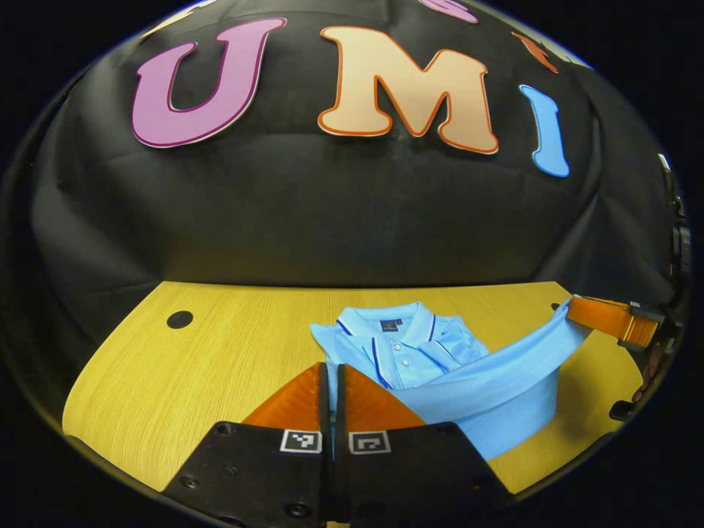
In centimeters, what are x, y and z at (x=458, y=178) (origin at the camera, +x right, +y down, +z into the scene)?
(18.1, -16.2, 35.0)

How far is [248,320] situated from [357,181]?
315 millimetres

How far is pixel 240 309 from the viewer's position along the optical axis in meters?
0.396

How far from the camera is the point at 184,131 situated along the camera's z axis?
0.251 metres

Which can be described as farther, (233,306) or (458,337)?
(233,306)

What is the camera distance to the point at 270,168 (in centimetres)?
31.9

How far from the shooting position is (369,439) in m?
0.060

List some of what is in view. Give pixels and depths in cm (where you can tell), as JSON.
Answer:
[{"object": "shirt", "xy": [457, 376]}, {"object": "table", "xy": [218, 361], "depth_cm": 27.5}, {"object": "collar", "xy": [394, 327], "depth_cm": 38.2}]

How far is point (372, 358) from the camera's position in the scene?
30.7 cm

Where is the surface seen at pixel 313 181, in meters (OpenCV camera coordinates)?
(-0.057, -0.143, 0.339)

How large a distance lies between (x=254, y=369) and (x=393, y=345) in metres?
0.202

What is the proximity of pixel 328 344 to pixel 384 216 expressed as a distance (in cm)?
24.4

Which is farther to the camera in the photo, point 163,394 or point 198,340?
point 198,340

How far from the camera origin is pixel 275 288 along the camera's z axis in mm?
466

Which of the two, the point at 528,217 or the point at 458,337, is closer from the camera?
the point at 458,337

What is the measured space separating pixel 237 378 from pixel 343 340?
164 millimetres

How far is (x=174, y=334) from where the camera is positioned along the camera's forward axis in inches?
11.87

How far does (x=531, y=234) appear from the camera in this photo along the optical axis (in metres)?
0.428
